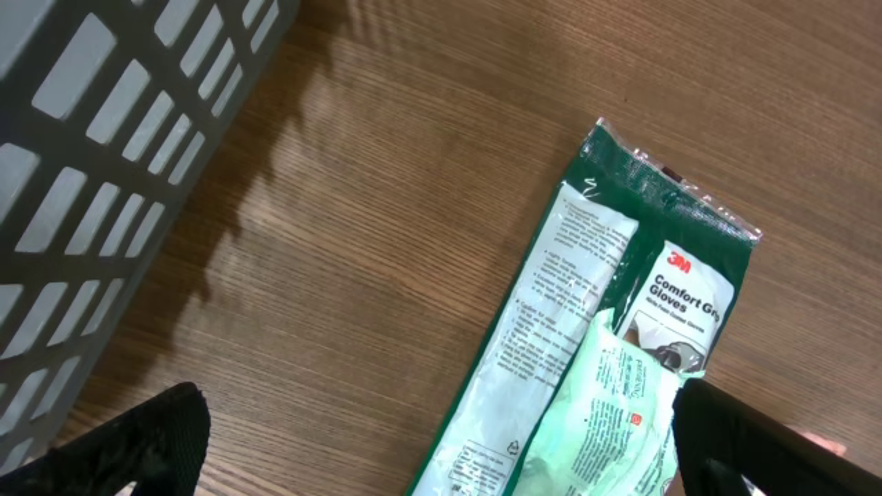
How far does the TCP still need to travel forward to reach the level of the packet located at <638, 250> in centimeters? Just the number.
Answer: 17.1
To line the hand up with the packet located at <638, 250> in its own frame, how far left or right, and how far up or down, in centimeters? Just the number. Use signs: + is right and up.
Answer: 11.9, -4.6
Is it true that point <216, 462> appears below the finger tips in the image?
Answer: yes
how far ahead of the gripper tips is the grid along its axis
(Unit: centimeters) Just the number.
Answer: 7.3
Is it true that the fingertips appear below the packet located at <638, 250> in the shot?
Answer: yes
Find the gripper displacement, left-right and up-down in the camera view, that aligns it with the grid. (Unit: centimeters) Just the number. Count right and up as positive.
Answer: -9.4, 6.1
